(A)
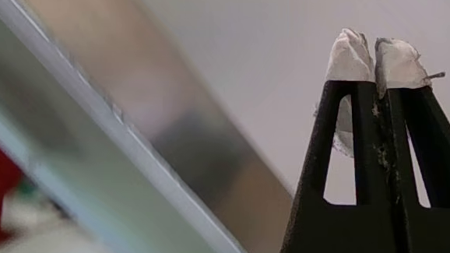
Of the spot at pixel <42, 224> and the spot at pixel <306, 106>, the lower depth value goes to the spot at pixel <306, 106>.
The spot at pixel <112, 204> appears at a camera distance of 710 mm.
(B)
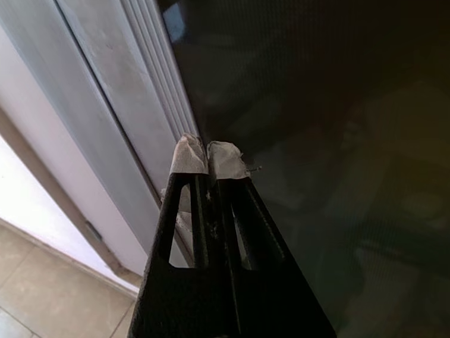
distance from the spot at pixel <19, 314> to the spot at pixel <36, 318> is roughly 85 mm
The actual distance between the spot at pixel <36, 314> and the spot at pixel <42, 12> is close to 1432 mm.
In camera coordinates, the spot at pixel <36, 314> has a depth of 1478 mm.
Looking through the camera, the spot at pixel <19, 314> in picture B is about 1478 mm away.
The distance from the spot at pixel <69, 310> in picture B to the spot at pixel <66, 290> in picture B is 91 mm.
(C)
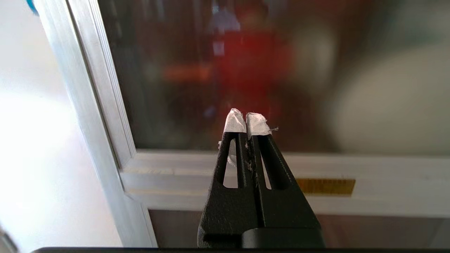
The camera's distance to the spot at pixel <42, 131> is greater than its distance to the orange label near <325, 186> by 246 mm.
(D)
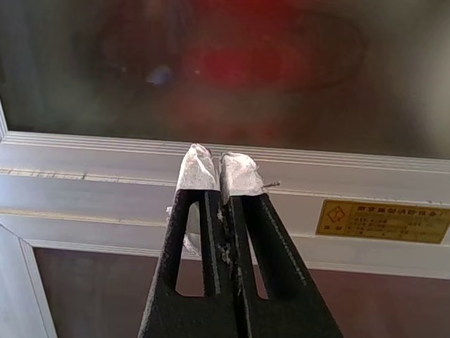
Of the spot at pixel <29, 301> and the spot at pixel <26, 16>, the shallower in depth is the spot at pixel <26, 16>.
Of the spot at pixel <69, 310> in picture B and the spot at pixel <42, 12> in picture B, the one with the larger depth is the spot at pixel <69, 310> in picture B.
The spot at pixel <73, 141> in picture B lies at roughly 663 mm from the camera.
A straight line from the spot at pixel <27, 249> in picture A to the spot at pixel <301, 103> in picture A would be 426 mm long.
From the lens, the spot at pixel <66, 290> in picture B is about 1523 mm away.
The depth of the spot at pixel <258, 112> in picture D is 314 mm.
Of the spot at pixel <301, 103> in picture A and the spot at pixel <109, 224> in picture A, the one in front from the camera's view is the spot at pixel <301, 103> in picture A.
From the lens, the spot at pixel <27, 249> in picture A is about 695 mm away.
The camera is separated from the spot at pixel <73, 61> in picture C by 272 mm.
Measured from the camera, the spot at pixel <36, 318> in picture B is 1468 mm away.
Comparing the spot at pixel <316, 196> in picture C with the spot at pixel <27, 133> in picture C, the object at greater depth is the spot at pixel <27, 133> in picture C.
